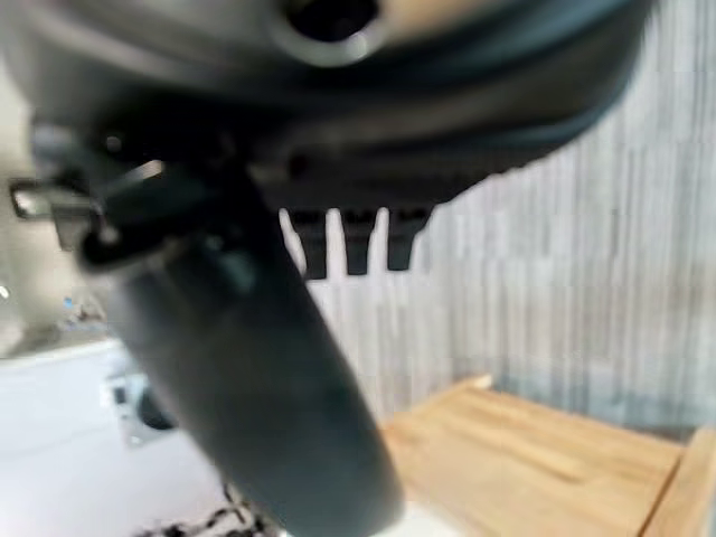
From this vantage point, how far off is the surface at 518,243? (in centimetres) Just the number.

75.6

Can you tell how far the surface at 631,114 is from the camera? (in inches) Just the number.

21.6

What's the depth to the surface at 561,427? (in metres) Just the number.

0.581

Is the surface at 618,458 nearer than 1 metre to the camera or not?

yes

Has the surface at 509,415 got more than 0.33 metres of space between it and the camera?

yes

